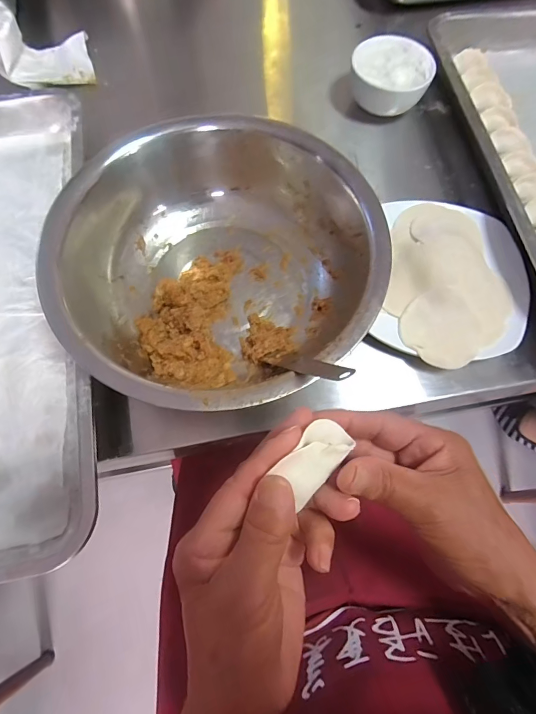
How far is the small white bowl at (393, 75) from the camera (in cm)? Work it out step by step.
Edges: (350, 73), (435, 73)
Real size ≈ 10.6 cm
Size in the image = 435 - 350 = 85 px
Focal length ≈ 370 px
Depth = focal length * real size / size in the image = 370 * 10.6 / 85 = 46.1 cm
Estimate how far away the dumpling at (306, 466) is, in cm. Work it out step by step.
Edges: (354, 441), (295, 509)
Real size ≈ 5.1 cm
Size in the image = sqrt((354 - 295)^2 + (509 - 441)^2) = 90 px
Depth = focal length * real size / size in the image = 370 * 5.1 / 90 = 21.0 cm
